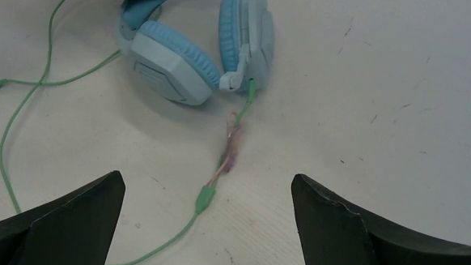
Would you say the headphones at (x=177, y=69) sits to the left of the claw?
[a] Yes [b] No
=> [a]
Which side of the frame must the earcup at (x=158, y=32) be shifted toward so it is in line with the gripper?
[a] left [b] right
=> [b]
